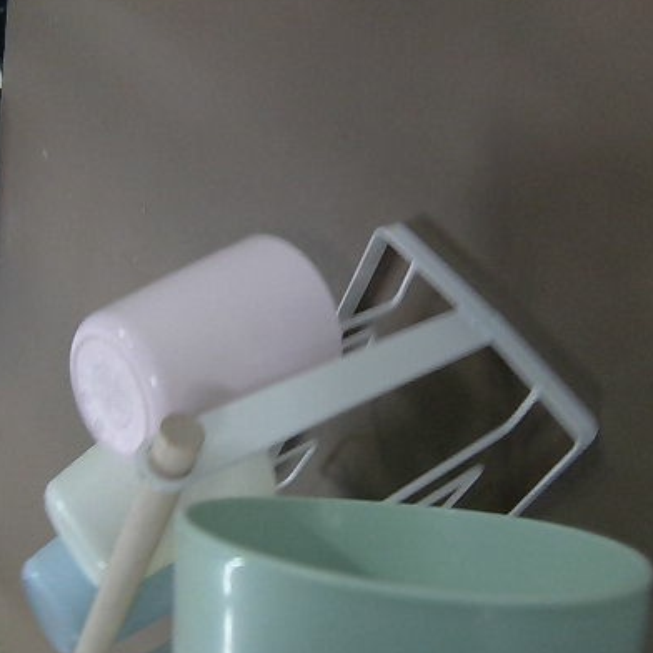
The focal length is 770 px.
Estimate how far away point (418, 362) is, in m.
0.306
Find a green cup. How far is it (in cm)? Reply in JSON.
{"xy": [365, 623], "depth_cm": 15.5}
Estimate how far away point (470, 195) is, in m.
0.333
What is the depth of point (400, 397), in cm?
38.4
